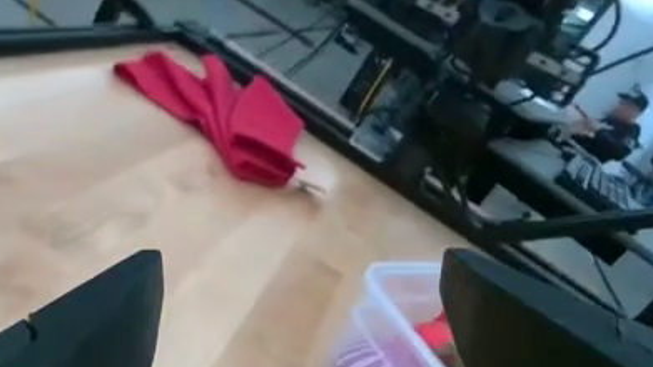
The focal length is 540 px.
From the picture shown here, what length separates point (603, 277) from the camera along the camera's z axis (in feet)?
2.77

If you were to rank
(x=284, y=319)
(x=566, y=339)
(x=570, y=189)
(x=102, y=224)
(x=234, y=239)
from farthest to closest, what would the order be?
(x=570, y=189) > (x=234, y=239) > (x=284, y=319) > (x=102, y=224) > (x=566, y=339)

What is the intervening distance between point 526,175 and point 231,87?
0.58m

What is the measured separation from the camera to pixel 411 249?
598 millimetres

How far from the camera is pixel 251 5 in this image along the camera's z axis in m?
4.32

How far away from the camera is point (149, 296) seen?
92 millimetres

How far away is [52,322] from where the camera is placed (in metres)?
0.07

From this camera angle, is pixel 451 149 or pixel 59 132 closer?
pixel 59 132

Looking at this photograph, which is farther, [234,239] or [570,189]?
[570,189]

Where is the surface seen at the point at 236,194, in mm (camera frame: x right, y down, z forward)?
(-82, 10, 479)

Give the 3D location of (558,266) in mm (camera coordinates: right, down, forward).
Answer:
(317, 115, 791)

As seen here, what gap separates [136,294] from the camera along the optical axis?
0.277ft

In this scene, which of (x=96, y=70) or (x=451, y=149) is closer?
(x=96, y=70)

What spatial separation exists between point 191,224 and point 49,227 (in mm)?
111

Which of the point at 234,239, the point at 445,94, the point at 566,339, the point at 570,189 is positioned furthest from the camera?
the point at 570,189

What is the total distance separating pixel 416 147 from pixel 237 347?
46.9 cm

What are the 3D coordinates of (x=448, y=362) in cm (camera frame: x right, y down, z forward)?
(7.3, 11.0, 34.3)

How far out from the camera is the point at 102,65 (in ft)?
1.77

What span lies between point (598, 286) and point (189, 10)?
329.0 cm

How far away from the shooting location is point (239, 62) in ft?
2.48

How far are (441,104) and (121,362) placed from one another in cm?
66.0

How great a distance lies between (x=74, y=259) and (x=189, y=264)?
80 millimetres

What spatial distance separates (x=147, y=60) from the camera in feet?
1.91
